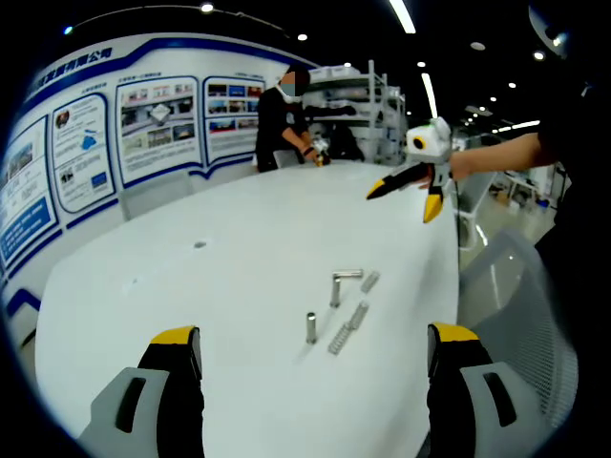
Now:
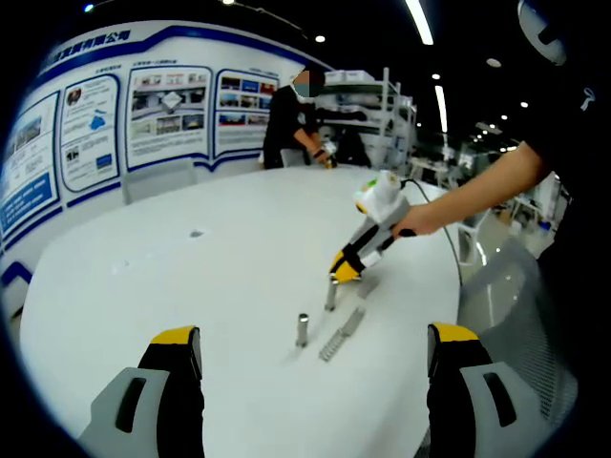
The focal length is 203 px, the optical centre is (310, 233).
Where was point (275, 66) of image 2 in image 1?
[259, 68]
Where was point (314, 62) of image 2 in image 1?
[298, 60]
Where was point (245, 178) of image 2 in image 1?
[241, 184]
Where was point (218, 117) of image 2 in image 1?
[208, 125]
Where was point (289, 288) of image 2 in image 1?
[294, 289]
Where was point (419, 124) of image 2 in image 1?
[409, 113]
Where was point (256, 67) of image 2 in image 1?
[241, 71]
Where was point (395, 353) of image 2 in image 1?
[400, 343]
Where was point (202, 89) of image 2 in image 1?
[190, 98]
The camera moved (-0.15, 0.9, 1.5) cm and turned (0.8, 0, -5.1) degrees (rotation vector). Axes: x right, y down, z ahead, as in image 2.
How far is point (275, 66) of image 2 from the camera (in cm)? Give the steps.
Match in image 1: (259, 68)
Lens distortion: too large to triangulate
Estimated depth ≈ 205.3 cm
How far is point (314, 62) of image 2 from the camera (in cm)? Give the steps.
Match in image 1: (298, 60)
Lens distortion: too large to triangulate
Estimated depth ≈ 250.4 cm
